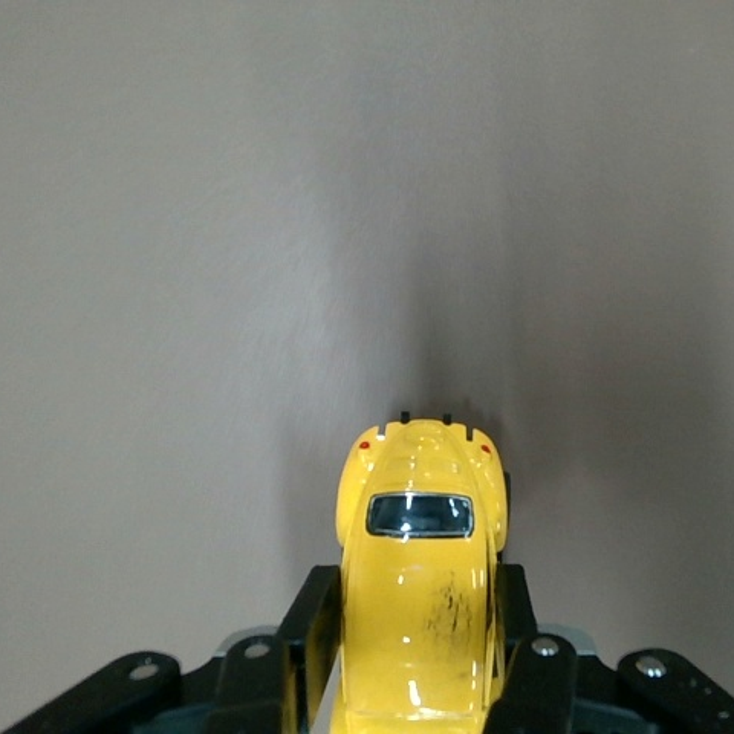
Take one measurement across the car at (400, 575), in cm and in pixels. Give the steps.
Actual size ≈ 3.7 cm
Edges: (341, 574), (494, 577)
Size in the image = sqrt((494 - 341)^2 + (577 - 574)^2) = 153 px
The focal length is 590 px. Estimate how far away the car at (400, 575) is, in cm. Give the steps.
Depth = focal length * actual size / size in the image = 590 * 3.7 / 153 = 14.3 cm
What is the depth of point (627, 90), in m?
0.201
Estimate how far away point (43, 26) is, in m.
0.194
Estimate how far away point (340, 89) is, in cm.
19.8
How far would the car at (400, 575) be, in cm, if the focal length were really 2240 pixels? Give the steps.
Depth = focal length * actual size / size in the image = 2240 * 3.7 / 153 = 54.2 cm
